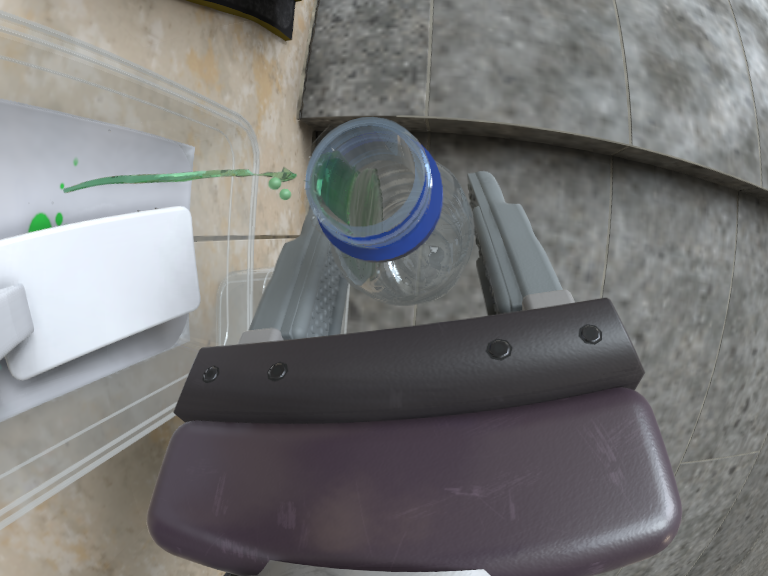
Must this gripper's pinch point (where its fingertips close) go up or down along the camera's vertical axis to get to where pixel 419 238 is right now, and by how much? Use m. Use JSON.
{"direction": "down", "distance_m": 0.021}

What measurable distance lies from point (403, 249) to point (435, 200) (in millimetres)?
13

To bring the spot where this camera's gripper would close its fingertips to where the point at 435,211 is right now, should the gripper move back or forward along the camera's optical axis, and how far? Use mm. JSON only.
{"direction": "back", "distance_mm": 71}

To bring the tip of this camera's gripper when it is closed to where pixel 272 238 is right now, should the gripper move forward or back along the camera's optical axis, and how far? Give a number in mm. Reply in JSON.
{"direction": "forward", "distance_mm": 160}

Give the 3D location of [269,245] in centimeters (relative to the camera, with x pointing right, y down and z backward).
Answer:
(-10.2, -3.8, -30.5)

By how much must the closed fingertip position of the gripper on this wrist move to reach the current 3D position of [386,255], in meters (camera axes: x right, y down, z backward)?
(-0.008, 0.025, 0.070)

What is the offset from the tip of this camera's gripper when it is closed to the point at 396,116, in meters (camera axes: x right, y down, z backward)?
(0.002, -0.126, -0.152)

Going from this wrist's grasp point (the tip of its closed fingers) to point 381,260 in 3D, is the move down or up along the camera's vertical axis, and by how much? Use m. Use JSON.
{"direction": "down", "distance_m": 0.026}

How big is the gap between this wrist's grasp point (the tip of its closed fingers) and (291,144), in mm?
222

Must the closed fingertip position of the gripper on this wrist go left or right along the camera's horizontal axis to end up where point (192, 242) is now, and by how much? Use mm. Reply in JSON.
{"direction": "left", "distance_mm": 85}

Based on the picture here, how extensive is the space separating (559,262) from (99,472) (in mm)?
408

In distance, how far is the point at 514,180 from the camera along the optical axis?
333mm

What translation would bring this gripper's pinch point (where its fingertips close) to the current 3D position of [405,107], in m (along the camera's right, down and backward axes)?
(0.011, -0.134, -0.149)

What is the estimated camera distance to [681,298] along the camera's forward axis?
0.309 meters

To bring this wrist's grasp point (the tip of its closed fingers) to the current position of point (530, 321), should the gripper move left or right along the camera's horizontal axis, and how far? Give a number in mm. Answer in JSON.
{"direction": "right", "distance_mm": 19}

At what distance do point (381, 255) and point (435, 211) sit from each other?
1.6 cm

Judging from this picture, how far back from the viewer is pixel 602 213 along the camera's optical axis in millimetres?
318

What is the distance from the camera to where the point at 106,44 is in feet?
0.335

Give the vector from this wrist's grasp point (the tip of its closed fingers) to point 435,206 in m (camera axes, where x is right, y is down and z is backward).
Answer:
(0.003, 0.014, 0.071)

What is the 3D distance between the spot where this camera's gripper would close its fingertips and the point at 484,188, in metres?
0.039
